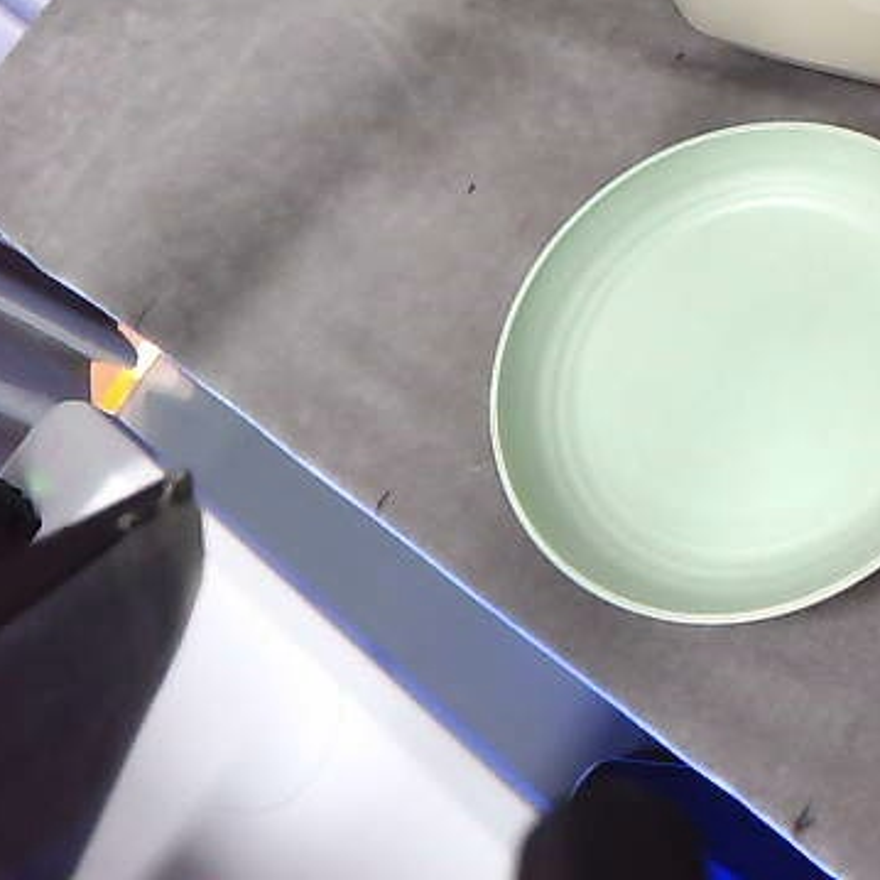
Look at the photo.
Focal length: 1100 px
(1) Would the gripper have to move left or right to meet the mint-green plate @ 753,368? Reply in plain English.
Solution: The mint-green plate @ 753,368 is positioned to the gripper's right.
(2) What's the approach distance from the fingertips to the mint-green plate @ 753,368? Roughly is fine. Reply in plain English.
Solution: Along the tool axis, the mint-green plate @ 753,368 sits beyond the tool tip by 0.26 m.
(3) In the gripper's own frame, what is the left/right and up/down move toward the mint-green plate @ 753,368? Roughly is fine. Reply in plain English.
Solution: To line the gripper up with the mint-green plate @ 753,368 in its own frame, it should move 0.06 m right and 0.11 m down.
